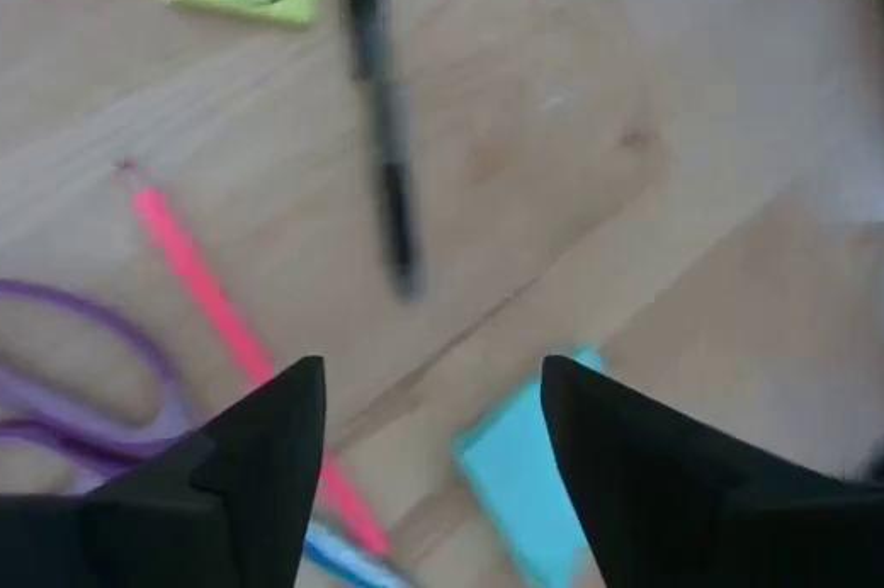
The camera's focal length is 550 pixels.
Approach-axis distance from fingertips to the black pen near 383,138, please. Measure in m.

0.121

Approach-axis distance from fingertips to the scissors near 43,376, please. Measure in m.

0.058

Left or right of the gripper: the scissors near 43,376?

left

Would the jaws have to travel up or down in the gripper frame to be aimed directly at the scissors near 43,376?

down

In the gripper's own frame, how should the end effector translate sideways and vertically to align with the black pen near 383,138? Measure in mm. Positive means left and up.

[+12, +37]

